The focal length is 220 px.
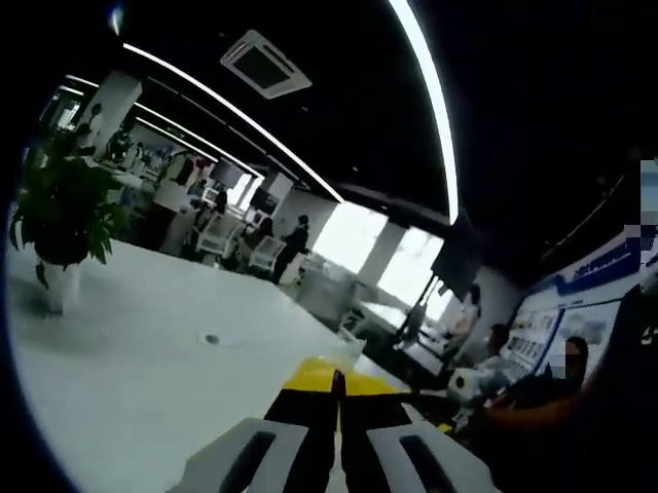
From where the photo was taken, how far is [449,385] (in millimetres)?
334

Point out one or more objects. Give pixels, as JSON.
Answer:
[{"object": "white bench", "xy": [154, 359]}, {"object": "yellow block", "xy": [317, 377]}, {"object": "potted plant", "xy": [65, 222]}]

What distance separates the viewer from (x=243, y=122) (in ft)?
12.379

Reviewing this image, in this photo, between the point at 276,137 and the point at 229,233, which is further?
the point at 276,137

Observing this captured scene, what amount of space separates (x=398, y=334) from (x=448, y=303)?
140.60 inches

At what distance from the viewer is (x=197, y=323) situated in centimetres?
53.0

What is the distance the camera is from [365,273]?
523.2 centimetres

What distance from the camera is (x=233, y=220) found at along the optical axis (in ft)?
8.312

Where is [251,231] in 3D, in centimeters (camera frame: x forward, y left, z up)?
(344.1, 150.9, 62.7)

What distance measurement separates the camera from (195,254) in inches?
94.95

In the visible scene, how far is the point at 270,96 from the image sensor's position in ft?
6.126

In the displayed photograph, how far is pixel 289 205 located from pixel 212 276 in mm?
6123

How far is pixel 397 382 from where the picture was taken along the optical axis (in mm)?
855

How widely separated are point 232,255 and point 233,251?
78mm

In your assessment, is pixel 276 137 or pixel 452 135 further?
pixel 276 137

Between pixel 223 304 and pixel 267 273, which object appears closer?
pixel 223 304

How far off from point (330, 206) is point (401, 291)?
10.064ft

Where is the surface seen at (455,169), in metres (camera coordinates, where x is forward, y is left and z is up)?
(1.906, -1.226, 1.048)
